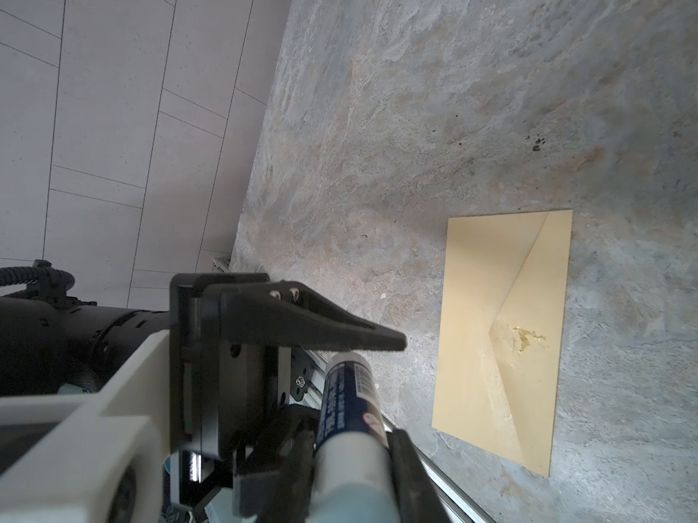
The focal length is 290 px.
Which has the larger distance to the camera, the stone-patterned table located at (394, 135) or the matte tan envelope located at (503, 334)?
stone-patterned table
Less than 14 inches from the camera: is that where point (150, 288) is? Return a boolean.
False
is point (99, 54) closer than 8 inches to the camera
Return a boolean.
False
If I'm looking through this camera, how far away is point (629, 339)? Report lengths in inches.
9.0
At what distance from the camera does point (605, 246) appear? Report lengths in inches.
9.6
